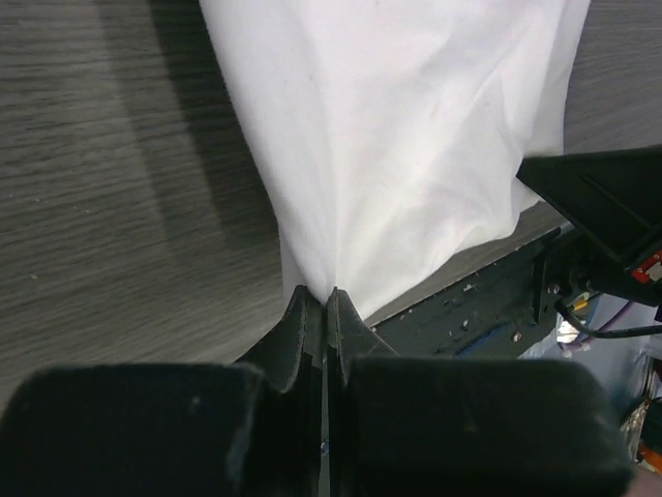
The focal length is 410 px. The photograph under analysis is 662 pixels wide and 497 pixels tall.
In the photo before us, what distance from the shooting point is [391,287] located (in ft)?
0.614

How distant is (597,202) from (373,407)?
0.831 ft

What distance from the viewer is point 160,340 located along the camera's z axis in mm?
160

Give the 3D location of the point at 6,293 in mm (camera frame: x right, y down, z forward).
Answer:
(-102, 13, 126)

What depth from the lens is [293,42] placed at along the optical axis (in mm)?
148

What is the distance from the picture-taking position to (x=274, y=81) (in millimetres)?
143

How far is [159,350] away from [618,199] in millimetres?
249

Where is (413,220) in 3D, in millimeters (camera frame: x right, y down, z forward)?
(38, -14, 191)

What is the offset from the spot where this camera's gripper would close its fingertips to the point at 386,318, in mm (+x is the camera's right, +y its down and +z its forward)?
(36, 22, 92)

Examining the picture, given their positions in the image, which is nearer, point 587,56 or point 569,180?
point 569,180

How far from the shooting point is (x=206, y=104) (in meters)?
0.149

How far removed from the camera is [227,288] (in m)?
0.172

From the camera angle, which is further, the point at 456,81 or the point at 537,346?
the point at 537,346

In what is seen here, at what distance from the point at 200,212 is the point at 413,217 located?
96 millimetres

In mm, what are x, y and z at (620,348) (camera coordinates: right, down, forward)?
(394, 133, 548)

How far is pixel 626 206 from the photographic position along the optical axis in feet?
0.737

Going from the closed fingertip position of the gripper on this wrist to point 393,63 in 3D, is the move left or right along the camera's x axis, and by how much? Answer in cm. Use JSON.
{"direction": "right", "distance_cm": 3.0}

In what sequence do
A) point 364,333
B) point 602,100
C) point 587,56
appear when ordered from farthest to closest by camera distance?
point 602,100, point 587,56, point 364,333

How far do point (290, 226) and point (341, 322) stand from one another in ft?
0.164

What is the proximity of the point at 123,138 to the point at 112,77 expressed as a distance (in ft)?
0.062

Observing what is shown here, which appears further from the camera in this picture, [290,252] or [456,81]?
[456,81]

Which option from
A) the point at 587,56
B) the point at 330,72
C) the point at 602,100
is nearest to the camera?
the point at 330,72

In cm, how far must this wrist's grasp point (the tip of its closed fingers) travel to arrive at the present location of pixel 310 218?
3.0

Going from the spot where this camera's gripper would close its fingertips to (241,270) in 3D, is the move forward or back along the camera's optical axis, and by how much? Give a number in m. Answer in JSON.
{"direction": "forward", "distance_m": 0.025}

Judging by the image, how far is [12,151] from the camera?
11.9cm

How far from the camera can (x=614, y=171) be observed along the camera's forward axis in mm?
225

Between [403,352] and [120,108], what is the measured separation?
205mm
